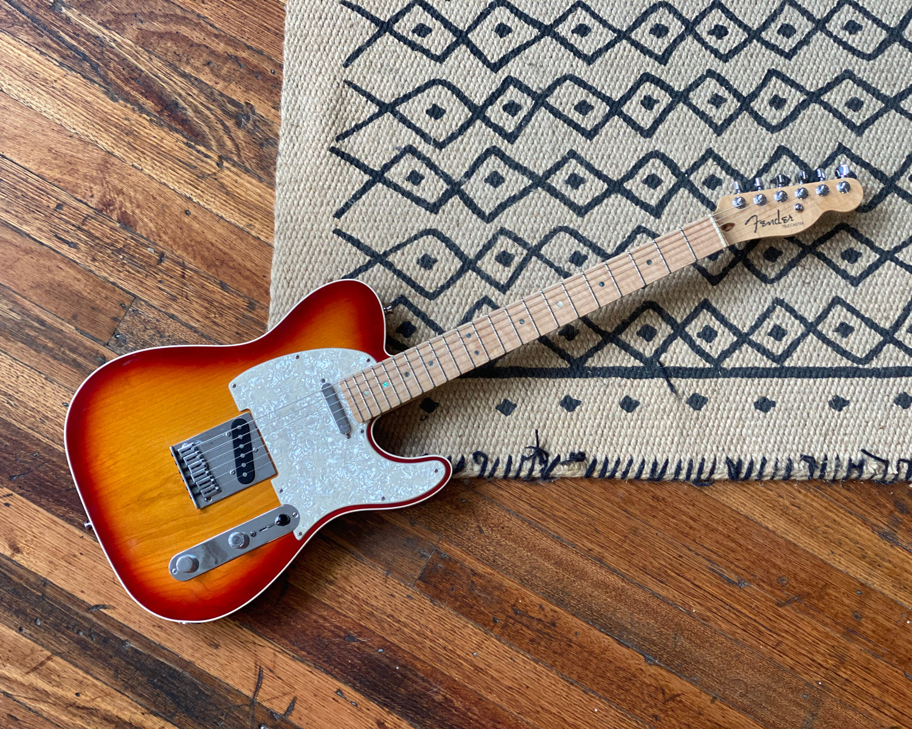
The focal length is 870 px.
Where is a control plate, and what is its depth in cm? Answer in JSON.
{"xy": [233, 542], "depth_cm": 95.8}
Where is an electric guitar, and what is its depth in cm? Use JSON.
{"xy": [312, 417], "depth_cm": 98.6}
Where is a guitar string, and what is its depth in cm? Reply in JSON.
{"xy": [534, 311], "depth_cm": 100.3}
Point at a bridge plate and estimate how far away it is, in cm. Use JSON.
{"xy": [222, 460], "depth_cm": 96.8}
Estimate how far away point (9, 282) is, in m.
1.08
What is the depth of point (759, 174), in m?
1.10
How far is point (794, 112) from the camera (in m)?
1.12
